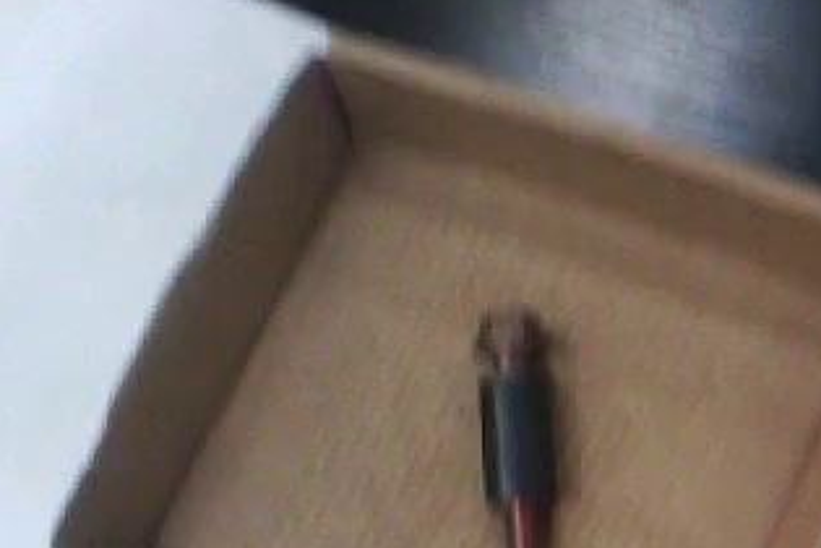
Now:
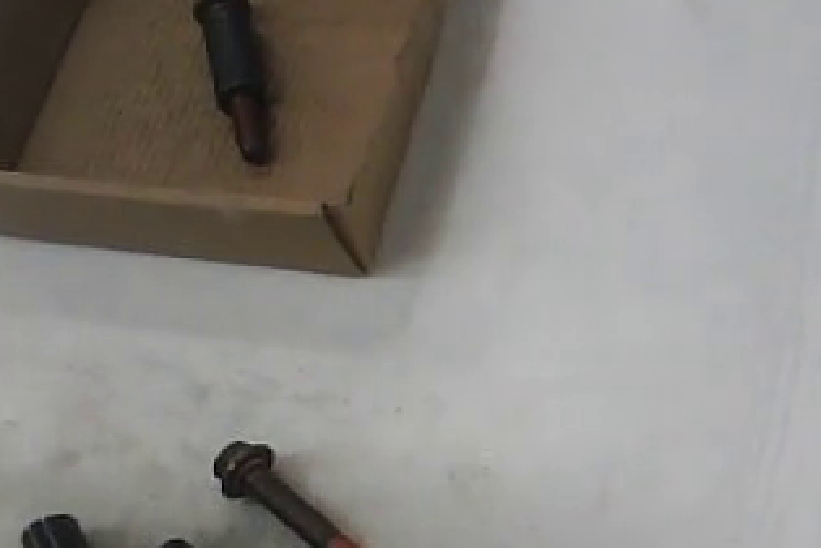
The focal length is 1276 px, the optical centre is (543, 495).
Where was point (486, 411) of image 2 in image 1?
out of view
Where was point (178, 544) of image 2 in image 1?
out of view
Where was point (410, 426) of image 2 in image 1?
out of view
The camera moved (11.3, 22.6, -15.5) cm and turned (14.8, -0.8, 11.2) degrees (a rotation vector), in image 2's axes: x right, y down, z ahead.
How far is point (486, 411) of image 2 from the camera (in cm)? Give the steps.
Same point in image 1: out of view, so can't triangulate
Depth ≈ 40.8 cm
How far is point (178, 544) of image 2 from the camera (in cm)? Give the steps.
Same point in image 1: out of view, so can't triangulate
Depth ≈ 39.3 cm
